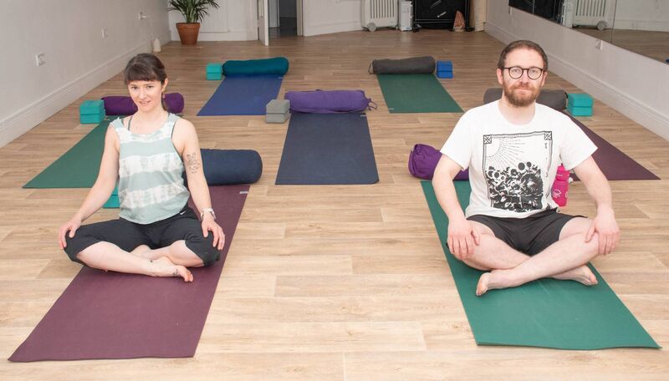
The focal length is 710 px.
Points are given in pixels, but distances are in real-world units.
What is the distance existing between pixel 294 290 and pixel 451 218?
0.60 m

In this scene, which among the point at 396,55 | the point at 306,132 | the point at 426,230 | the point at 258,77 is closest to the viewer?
the point at 426,230

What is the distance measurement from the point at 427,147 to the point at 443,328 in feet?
5.10

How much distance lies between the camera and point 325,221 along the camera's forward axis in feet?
10.1

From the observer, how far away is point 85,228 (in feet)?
8.20

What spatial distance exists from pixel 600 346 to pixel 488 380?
381 millimetres

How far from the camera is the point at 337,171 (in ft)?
12.2

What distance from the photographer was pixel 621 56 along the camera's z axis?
5055 mm

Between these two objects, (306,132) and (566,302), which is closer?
(566,302)

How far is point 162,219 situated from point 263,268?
41 cm

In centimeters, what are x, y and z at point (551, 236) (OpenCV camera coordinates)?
(74, 16, 242)

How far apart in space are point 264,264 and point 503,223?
0.88 meters

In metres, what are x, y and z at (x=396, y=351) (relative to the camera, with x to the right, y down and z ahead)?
(0.18, 0.47, 2.09)

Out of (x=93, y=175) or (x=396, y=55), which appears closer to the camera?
(x=93, y=175)

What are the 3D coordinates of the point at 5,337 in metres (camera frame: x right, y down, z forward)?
(-1.01, 0.45, 2.18)

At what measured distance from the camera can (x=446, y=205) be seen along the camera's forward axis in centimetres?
237

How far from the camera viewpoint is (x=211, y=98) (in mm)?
5535

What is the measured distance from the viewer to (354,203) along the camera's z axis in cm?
327

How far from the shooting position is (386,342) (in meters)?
2.13

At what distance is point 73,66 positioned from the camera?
5492 mm

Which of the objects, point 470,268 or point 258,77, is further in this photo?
point 258,77

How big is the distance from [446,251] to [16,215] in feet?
6.22

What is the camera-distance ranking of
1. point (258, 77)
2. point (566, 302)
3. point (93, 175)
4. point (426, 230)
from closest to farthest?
point (566, 302), point (426, 230), point (93, 175), point (258, 77)
